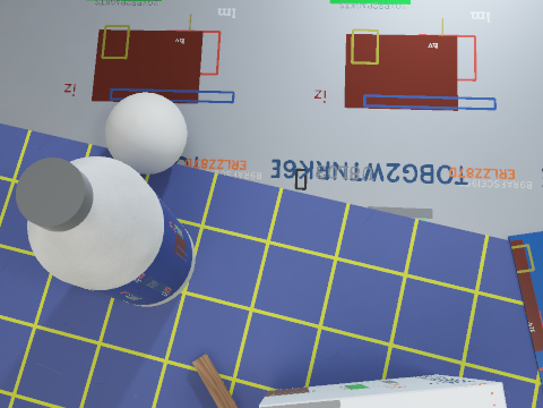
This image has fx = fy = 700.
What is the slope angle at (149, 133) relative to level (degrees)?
around 24 degrees
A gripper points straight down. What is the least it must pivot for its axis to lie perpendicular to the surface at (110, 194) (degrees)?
around 63 degrees
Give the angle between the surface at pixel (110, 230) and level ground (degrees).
around 63 degrees
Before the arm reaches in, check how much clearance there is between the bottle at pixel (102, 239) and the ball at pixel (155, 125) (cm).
around 2.2 cm
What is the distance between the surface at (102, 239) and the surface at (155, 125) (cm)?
around 15.2 cm
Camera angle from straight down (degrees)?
around 12 degrees
